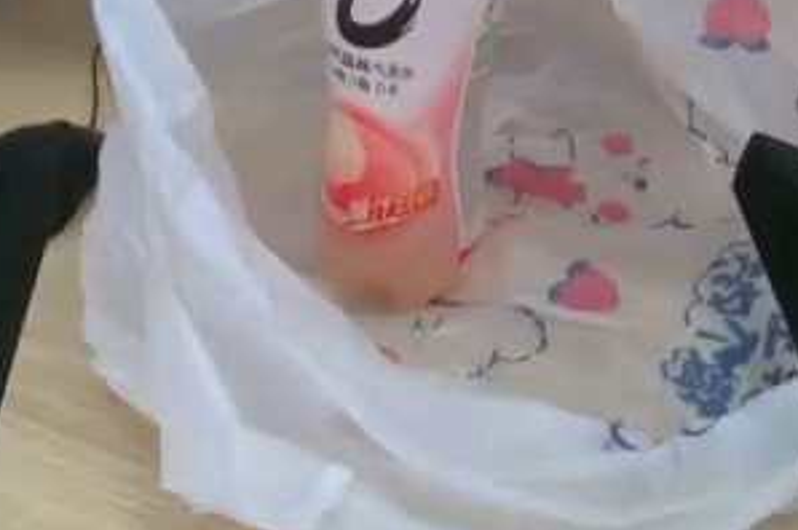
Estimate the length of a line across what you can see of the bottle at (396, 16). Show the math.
Physical span ≈ 5.4 cm
Edges: (325, 16), (494, 16)
Span in the image = 494 - 325 = 169 px
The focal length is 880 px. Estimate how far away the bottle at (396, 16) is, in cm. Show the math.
Depth = focal length × physical span / span in the image = 880 × 5.4 / 169 = 28.1 cm
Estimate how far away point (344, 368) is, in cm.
25.9
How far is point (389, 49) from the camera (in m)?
0.28
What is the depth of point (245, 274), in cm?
25.8
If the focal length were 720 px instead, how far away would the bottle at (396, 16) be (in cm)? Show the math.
Depth = focal length × physical span / span in the image = 720 × 5.4 / 169 = 23.0 cm
